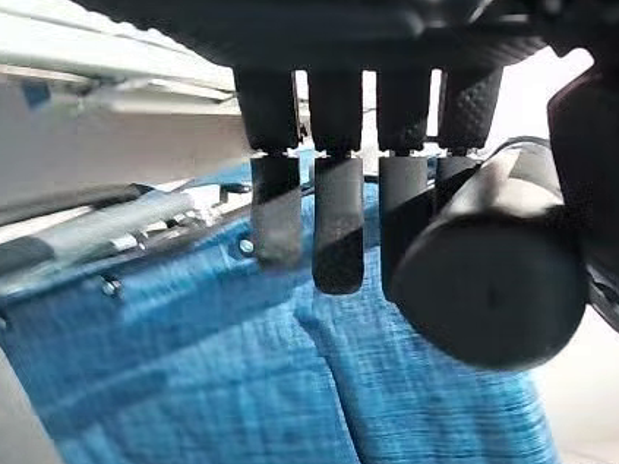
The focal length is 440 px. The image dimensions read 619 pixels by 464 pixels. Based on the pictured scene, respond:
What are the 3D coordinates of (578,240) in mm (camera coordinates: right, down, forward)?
(46, 2, 70)

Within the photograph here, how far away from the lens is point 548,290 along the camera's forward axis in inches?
2.75

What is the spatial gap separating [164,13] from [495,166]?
72mm

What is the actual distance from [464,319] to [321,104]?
70 millimetres

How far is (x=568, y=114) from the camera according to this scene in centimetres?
6.3

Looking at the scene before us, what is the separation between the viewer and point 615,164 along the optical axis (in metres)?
0.059

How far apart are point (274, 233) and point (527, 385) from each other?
0.213m

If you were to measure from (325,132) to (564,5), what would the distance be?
0.244 ft

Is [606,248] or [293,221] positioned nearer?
[606,248]

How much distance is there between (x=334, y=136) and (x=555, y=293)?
3.00 inches

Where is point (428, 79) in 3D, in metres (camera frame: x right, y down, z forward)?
(0.030, -0.039, 0.109)

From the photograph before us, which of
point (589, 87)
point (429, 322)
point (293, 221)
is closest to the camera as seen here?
point (589, 87)

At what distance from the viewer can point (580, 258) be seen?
0.227 feet

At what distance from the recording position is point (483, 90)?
10.5 cm

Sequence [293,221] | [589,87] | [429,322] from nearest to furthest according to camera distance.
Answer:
[589,87] → [429,322] → [293,221]

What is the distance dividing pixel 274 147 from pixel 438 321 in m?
0.069

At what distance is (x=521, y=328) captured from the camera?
0.241ft

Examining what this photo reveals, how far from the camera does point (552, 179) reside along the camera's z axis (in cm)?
8.4

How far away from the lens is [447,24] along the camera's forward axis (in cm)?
6.8

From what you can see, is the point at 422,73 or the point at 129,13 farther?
the point at 422,73

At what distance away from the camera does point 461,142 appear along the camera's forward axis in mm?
118

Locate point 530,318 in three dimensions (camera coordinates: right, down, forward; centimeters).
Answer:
(3.8, 1.5, 7.2)
